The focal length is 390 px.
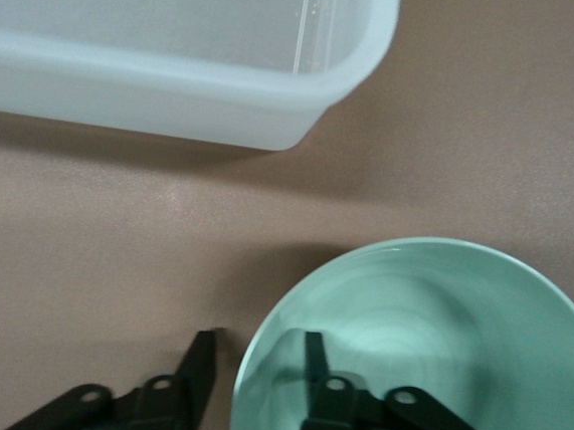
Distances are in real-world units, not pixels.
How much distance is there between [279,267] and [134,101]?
0.289 feet

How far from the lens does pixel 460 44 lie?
0.17m

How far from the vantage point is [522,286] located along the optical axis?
128 millimetres

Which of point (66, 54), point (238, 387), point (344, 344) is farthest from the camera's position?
point (344, 344)

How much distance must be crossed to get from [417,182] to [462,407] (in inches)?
3.74

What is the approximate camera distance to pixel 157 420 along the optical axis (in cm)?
9.2

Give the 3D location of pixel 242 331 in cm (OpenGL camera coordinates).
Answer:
(-1.9, -4.9, -16.3)

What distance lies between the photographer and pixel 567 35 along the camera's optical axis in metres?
0.17

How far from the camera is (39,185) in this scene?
0.16 meters

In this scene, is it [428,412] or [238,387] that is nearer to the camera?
[428,412]

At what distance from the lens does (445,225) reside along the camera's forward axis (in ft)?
0.54

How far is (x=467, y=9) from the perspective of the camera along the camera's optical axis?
0.17m

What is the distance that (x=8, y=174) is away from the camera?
0.16 m

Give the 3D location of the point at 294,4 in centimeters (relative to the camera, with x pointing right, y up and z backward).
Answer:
(0.3, 8.9, -16.5)

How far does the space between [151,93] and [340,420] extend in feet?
0.29

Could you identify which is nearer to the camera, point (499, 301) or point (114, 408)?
point (114, 408)

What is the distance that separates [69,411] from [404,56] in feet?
0.57
